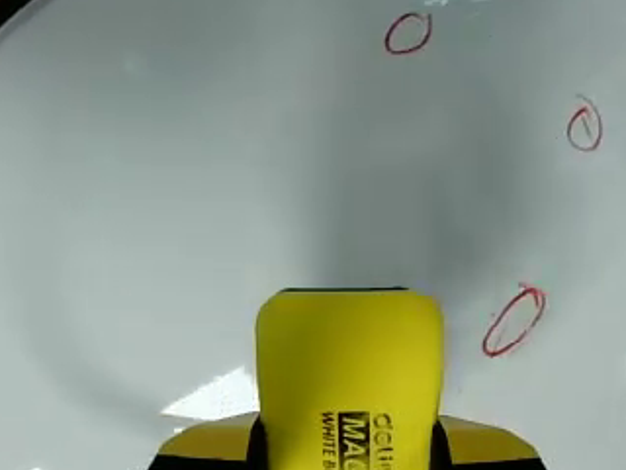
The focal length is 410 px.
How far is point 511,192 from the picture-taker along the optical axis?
18.4cm

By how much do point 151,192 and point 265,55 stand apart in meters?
0.086

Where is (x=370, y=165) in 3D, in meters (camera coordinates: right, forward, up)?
(0.026, 0.186, 0.032)

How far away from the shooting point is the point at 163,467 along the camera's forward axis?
0.073m

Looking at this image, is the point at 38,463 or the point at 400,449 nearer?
the point at 400,449

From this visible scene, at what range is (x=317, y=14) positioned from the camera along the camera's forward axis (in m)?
0.188

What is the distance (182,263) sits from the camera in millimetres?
188

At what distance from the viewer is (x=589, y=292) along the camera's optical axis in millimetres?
182

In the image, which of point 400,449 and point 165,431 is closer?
point 400,449

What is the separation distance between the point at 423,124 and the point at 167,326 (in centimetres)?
15.6

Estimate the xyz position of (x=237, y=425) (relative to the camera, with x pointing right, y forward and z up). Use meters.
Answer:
(-0.019, 0.091, -0.046)

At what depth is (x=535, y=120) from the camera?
18.4 centimetres

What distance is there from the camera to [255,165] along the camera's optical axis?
18.8 centimetres

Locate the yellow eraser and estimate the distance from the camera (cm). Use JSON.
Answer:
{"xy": [347, 439], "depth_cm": 9.0}

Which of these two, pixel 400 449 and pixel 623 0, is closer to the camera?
pixel 400 449

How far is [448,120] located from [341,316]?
5.08 inches

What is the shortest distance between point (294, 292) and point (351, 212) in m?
0.091

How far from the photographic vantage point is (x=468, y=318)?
184 mm
